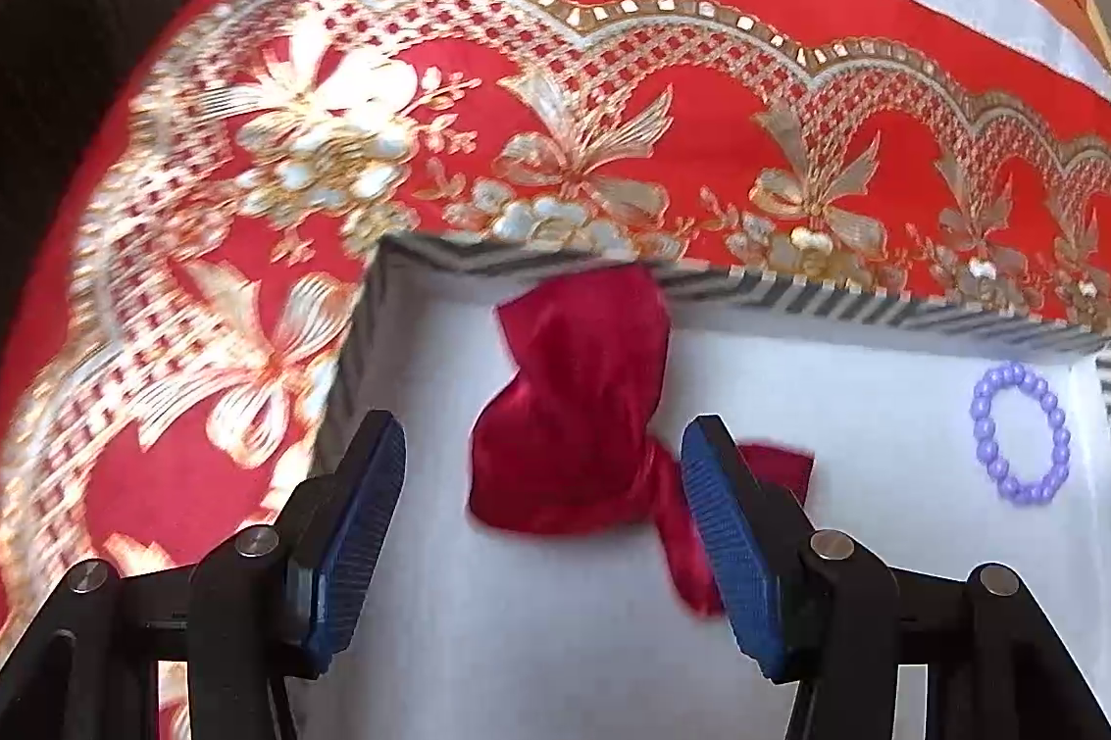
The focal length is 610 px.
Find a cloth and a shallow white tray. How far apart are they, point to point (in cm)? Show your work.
Cloth: pixel (567, 459), depth ≈ 16.0 cm
Shallow white tray: pixel (529, 733), depth ≈ 13.3 cm
Gap across the image ≈ 7.7 cm
Depth gap = 16.0 - 13.3 = 2.7 cm
Straight-line distance = √(gap across the image² + depth gap²) = √(7.7² + 2.7²) = 8.2 cm
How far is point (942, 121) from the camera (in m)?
0.257
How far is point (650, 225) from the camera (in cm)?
22.8
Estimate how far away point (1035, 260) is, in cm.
25.4
